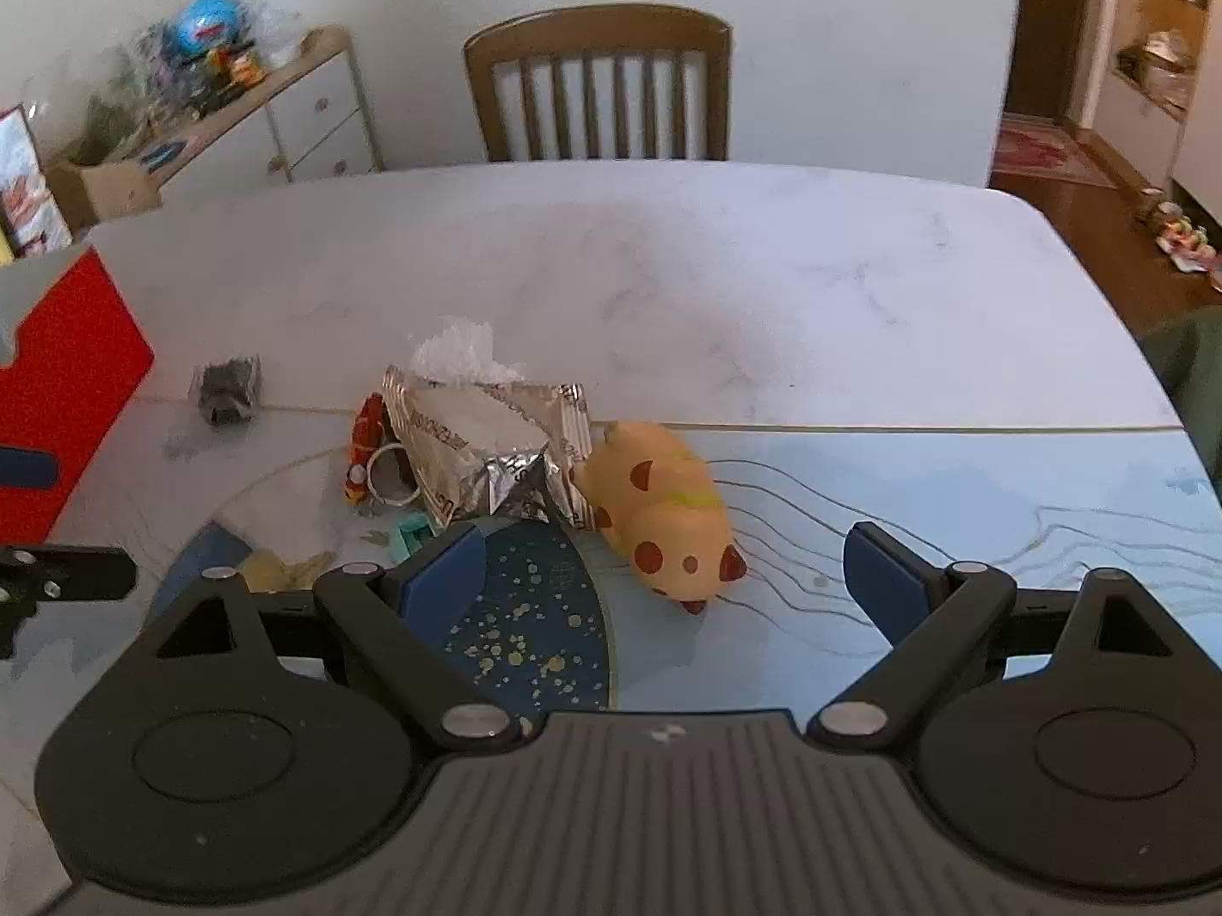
The span of the spotted toy from edge to edge is 45 millimeters.
The range from the camera to the foil packet is 244 millimeters.
End to end, the spotted toy spans about 70 millimeters.
The estimated depth of the spotted toy from the camera is 220 millimeters.
